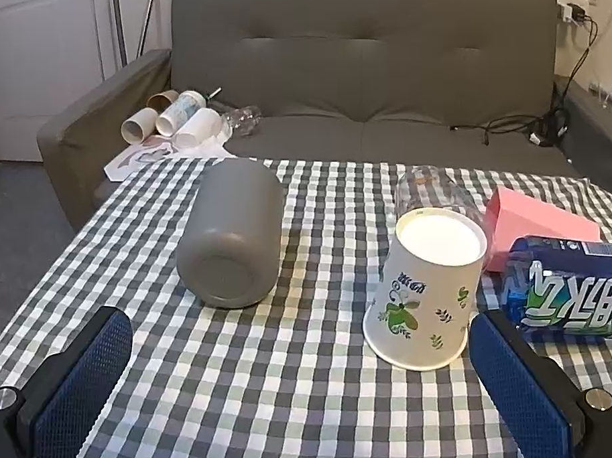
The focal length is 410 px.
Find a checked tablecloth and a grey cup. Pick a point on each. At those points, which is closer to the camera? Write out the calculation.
Checked tablecloth: pixel (247, 406), depth ≈ 21.2 cm
Grey cup: pixel (230, 241), depth ≈ 25.1 cm
Depths: 21.2 < 25.1
Closer to the camera: checked tablecloth
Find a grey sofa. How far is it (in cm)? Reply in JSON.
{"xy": [369, 70], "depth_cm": 110.2}
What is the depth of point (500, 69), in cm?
104.2
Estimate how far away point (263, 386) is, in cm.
22.3
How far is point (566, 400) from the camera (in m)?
0.063
